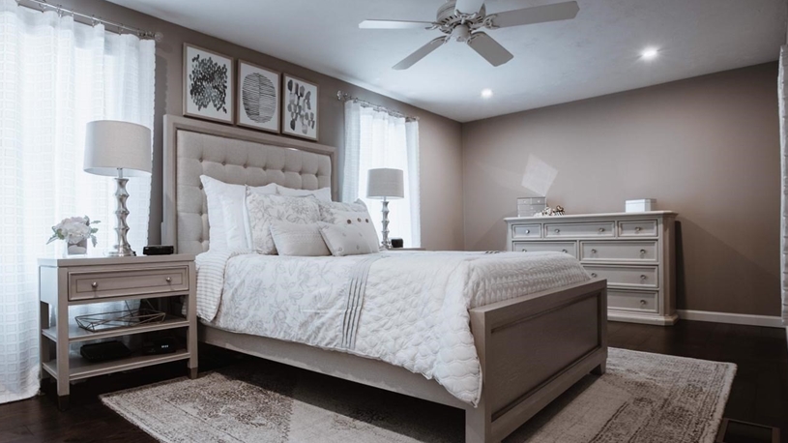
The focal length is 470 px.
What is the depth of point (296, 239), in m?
2.891
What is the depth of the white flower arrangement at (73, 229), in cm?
256.2
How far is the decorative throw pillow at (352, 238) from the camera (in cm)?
296.3
